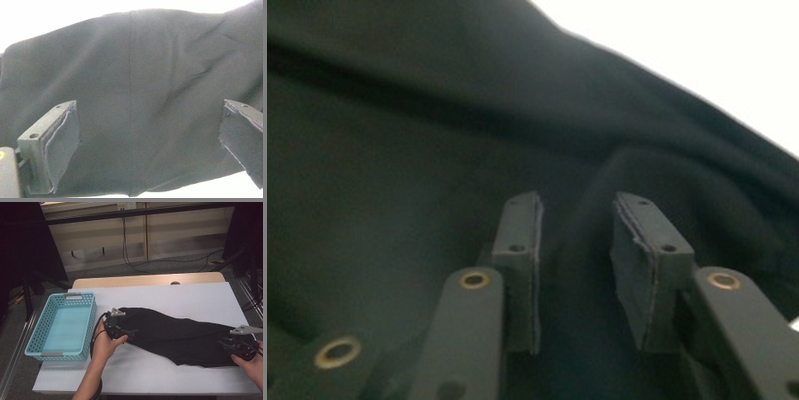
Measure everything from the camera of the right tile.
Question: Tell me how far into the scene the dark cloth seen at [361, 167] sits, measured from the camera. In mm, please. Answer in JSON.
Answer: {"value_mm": 186}

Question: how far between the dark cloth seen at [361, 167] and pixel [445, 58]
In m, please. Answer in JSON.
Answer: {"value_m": 0.075}

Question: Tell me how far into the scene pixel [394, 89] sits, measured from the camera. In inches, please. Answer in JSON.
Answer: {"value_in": 7.8}

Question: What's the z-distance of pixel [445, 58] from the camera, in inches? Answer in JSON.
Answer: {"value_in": 8.0}

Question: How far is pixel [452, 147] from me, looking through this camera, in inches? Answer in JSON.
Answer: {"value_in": 7.5}

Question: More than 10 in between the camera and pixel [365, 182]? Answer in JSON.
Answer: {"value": false}

